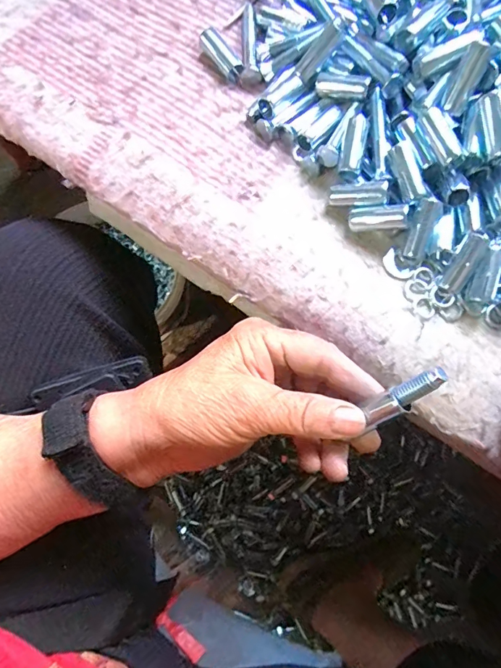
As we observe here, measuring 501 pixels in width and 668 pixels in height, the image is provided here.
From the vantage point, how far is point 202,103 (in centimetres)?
26.2

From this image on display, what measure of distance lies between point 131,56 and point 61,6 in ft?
0.197

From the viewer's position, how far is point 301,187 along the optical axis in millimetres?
257

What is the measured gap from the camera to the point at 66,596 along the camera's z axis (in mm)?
288

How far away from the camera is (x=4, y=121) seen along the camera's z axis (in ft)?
0.844

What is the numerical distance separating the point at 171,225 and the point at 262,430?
0.134m

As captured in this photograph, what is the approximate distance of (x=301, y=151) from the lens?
0.261 meters

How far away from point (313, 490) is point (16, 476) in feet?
1.496

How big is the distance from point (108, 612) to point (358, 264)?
0.972 ft

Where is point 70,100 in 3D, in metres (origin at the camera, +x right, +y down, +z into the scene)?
(-0.112, -0.145, 0.255)

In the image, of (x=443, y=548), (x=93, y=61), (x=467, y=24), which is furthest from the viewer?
(x=443, y=548)

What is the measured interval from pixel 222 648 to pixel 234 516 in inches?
9.16

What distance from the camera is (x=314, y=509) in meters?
0.606

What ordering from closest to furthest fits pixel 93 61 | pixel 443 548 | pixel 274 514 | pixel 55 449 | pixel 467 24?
1. pixel 55 449
2. pixel 467 24
3. pixel 93 61
4. pixel 274 514
5. pixel 443 548

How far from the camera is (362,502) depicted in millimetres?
635

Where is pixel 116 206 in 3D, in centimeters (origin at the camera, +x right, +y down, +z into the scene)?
(-8.1, -7.7, 24.9)

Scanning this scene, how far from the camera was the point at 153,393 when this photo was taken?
20.5 cm

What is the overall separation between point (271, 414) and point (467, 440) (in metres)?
0.120

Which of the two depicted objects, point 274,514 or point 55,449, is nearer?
point 55,449

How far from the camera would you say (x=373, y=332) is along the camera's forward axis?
233 mm

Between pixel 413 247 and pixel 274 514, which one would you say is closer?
pixel 413 247

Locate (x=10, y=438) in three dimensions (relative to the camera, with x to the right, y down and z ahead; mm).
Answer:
(-129, 56, 220)

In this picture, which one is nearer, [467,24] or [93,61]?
[467,24]
